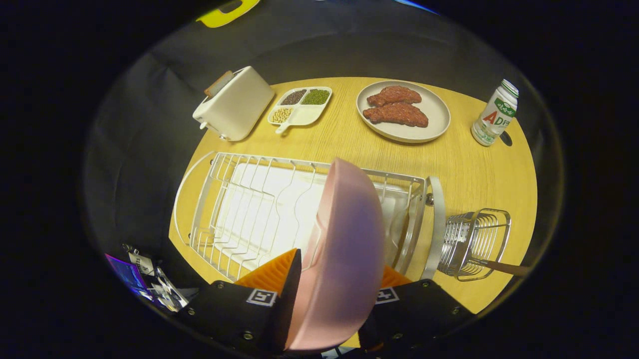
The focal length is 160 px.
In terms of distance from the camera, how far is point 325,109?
35.7 centimetres

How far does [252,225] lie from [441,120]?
1.542 feet

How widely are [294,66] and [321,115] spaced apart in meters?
0.297

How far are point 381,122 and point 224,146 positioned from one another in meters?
0.457

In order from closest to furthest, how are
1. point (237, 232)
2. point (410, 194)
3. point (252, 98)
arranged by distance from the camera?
point (410, 194) < point (237, 232) < point (252, 98)

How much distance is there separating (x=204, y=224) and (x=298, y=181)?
32.1cm

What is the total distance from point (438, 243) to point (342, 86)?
1.545 feet

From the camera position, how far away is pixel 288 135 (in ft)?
1.180

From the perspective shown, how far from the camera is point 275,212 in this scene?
300mm

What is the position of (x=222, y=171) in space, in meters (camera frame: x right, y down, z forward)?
(-0.281, -0.045, 0.389)

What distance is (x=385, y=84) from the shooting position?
31.4cm

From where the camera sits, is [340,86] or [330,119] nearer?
[330,119]

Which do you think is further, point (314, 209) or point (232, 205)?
point (232, 205)

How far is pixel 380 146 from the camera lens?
28.2 cm

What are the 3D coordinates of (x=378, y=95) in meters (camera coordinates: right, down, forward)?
(0.126, -0.241, 0.312)

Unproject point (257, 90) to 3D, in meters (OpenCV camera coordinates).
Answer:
(-0.191, -0.312, 0.360)

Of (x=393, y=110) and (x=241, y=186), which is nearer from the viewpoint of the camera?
(x=393, y=110)

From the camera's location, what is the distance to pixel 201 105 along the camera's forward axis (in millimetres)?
282

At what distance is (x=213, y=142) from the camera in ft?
1.589

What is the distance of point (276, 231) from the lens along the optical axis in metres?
0.286

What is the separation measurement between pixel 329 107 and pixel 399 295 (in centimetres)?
41.0

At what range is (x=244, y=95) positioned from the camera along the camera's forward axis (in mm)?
331

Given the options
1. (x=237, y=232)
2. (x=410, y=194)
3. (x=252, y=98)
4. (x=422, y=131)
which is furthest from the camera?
(x=252, y=98)
